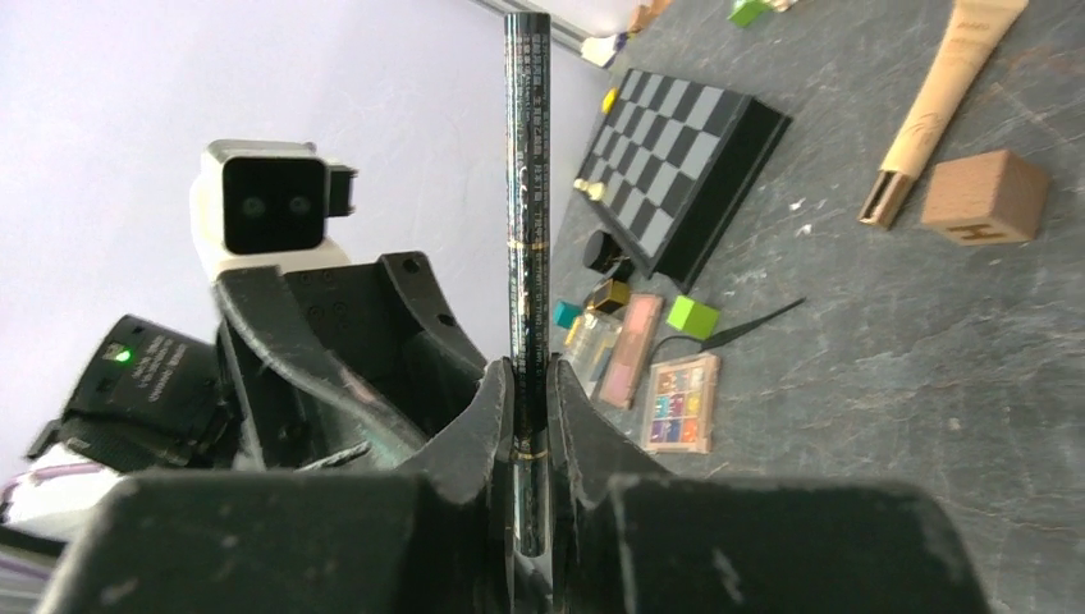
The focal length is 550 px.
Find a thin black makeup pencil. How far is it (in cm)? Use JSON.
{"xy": [526, 192], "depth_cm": 12.1}
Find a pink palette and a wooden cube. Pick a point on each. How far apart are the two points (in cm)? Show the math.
Pink palette: at (630, 348), depth ≈ 51.0 cm
Wooden cube: at (985, 195), depth ≈ 22.6 cm
Gap across the image ≈ 13.1 cm
Depth gap = 51.0 − 22.6 = 28.4 cm
Total distance = √(gap across the image² + depth gap²) = √(13.1² + 28.4²) = 31.3 cm
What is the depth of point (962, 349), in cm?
24.4
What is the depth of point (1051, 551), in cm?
19.5
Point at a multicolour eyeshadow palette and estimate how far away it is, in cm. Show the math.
Location: (681, 403)
Edge pixels: (674, 452), (684, 356)
Apparent size = √((684 − 674)² + (452 − 356)²) = 97 px
True size ≈ 7.2 cm
Depth = focal length × true size / apparent size = 550 × 7.2 / 97 = 40.8 cm
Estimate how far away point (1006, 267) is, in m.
0.24
